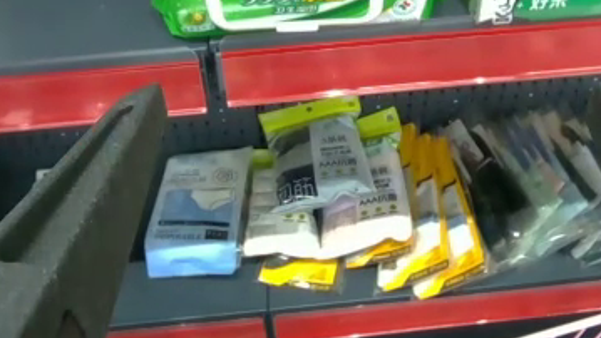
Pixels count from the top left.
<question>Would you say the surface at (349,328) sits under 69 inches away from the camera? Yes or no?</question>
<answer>Yes</answer>
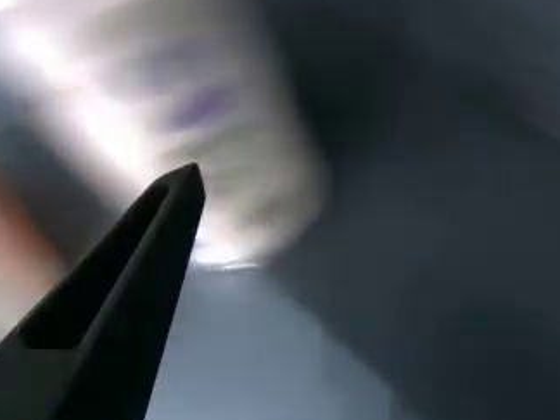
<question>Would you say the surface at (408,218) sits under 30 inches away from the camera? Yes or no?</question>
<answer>Yes</answer>
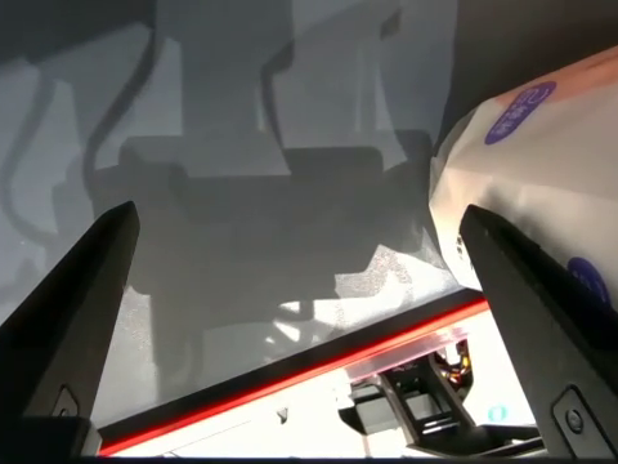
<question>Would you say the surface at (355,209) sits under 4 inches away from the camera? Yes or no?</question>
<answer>No</answer>
